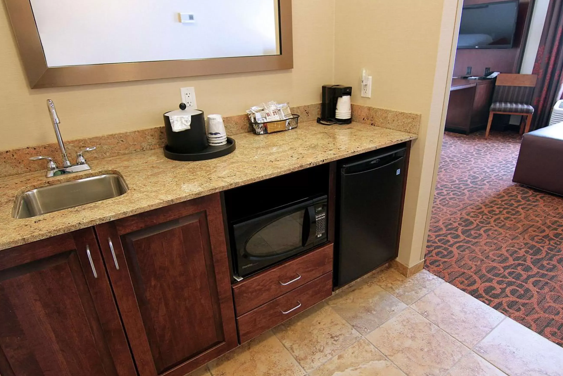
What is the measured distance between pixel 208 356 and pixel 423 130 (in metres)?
1.57

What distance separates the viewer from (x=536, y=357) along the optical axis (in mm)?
1534

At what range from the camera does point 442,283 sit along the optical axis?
80.2 inches

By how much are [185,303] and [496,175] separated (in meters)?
3.61

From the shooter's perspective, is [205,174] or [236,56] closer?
[205,174]

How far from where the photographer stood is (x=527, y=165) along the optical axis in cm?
313

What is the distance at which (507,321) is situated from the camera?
1734mm

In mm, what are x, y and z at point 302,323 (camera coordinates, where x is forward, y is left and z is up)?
(1800, -115, -747)

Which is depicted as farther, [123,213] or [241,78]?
[241,78]

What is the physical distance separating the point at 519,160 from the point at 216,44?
3.11 m

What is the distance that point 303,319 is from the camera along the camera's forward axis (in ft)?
6.00

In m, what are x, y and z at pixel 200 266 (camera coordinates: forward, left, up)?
(1.33, 0.33, -0.32)

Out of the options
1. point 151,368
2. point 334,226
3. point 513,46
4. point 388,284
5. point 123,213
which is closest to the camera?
point 123,213

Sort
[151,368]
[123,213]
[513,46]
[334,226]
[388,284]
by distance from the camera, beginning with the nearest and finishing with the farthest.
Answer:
1. [123,213]
2. [151,368]
3. [334,226]
4. [388,284]
5. [513,46]

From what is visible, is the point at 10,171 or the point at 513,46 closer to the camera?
the point at 10,171

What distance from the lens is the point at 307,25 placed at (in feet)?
6.62

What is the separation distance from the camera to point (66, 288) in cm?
109

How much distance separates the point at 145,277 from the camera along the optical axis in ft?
4.00

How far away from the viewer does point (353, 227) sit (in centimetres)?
177

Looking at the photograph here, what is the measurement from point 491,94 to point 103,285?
603cm

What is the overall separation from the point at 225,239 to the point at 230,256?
3.9 inches

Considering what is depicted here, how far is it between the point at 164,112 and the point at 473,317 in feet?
6.61

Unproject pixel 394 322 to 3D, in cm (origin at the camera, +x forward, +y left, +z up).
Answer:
(177, -61, -73)
